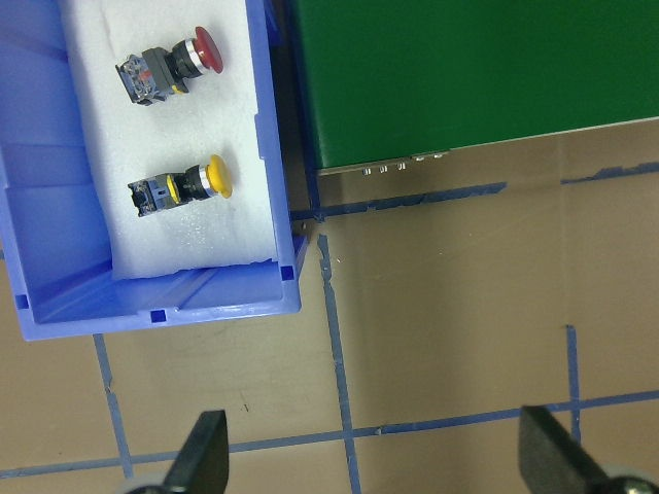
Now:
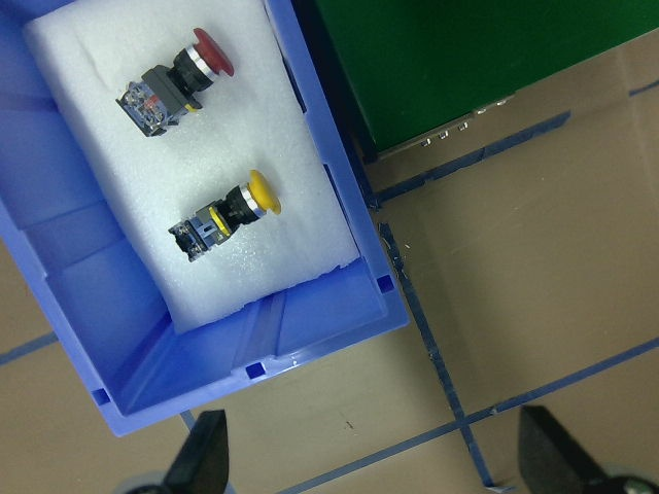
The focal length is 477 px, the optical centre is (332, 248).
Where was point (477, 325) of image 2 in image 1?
[382, 348]
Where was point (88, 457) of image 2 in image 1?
[6, 371]
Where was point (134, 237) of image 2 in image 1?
[100, 184]
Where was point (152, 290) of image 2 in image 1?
[103, 235]
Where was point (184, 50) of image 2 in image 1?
[183, 42]
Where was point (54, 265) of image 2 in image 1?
[17, 180]
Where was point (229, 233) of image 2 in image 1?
[178, 201]
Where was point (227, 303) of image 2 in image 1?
[164, 264]
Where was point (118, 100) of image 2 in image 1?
[117, 66]
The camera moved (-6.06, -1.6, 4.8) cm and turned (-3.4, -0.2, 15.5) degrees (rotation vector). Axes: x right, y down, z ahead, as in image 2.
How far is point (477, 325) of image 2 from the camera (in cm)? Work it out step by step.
Match in image 1: (382, 348)
Lens distortion: small
Without the rotation = (382, 348) rotated by (3.4, 0.2, -15.5) degrees = (404, 302)
Shift in x = 404 − 477 = -73 px
Pixels from centre = 404 − 332 = 72 px
Depth = (focal length × move right − pixels from centre × move ahead) ÷ shift = (477 × (-6.06) − 72 × 4.8) ÷ (-73) = (-2890.62 − 345.6) ÷ (-73) = -3236.22 ÷ (-73) = 44.3 cm
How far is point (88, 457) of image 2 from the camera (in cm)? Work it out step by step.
Match in image 1: (6, 371)
Lens distortion: small
Without the rotation = (6, 371) rotated by (3.4, 0.2, -15.5) degrees = (54, 422)
Shift in y = 422 − 457 = -35 px
Pixels from centre = 422 − 248 = 174 px
Depth = (focal length × move down − pixels from centre × move ahead) ÷ shift = (477 × (-1.6) − 174 × 4.8) ÷ (-35) = (-763.2 − 835.2) ÷ (-35) = -1598.4 ÷ (-35) = 45.7 cm
